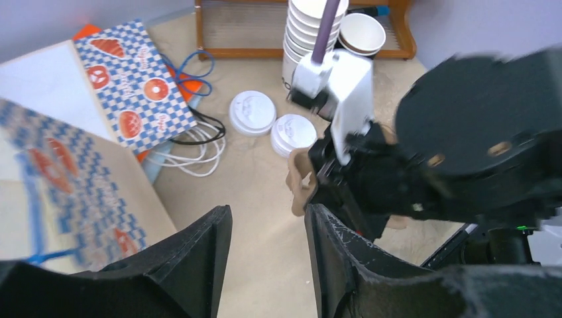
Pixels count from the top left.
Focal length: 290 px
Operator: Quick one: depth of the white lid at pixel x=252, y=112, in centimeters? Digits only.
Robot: 53.7
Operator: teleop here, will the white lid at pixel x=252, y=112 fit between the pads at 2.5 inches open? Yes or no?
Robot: no
